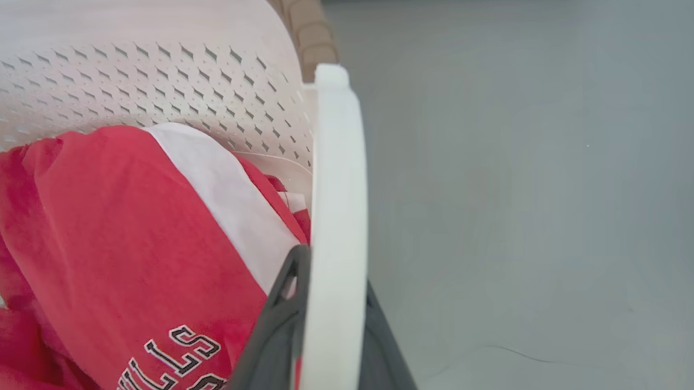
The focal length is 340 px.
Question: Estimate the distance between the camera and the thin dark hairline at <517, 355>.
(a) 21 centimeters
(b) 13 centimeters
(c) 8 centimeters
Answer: a

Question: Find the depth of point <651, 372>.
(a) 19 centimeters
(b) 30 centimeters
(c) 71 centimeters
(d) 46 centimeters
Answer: a

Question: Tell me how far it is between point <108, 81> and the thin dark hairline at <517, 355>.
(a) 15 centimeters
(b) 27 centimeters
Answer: b

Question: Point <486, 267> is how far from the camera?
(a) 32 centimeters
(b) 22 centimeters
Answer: b

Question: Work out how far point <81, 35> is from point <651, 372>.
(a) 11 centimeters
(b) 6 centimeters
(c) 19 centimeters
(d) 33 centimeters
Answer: d

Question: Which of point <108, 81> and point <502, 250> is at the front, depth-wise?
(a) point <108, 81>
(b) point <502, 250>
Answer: a

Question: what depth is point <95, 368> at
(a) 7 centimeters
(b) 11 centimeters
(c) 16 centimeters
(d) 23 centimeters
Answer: c

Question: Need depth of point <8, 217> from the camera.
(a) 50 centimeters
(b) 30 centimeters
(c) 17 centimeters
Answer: c

